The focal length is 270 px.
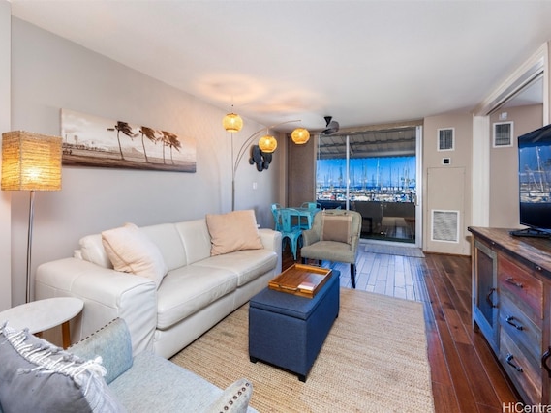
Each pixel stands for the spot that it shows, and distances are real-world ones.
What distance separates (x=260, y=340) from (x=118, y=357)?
93 centimetres

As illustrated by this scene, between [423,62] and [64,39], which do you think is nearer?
[64,39]

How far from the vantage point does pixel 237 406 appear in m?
0.78

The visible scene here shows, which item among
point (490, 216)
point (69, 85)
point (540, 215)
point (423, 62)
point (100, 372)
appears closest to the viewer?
point (100, 372)

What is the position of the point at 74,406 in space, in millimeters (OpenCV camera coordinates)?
(-404, 401, 534)

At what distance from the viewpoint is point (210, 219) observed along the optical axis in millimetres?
3125

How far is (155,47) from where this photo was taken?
7.71 ft

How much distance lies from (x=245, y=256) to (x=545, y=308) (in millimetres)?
2227

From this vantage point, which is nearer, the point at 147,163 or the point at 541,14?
the point at 541,14

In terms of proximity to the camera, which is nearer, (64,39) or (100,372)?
(100,372)

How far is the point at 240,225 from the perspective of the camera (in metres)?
3.16

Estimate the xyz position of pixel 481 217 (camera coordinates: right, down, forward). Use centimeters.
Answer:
(345, 18, 455)

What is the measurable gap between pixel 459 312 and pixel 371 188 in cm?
363

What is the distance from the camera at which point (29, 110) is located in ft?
6.62

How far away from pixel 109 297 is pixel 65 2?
6.44 ft

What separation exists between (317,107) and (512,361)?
3.62 m

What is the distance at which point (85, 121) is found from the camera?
2.31 meters

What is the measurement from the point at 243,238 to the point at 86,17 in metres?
2.33

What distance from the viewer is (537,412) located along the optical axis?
129 centimetres

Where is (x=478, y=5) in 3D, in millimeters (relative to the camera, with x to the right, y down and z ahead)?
(1399, -1387, 1874)

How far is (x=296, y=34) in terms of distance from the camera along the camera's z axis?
2167 millimetres

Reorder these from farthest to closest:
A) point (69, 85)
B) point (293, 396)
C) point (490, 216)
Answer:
1. point (490, 216)
2. point (69, 85)
3. point (293, 396)

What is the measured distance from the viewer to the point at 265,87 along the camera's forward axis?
328 centimetres
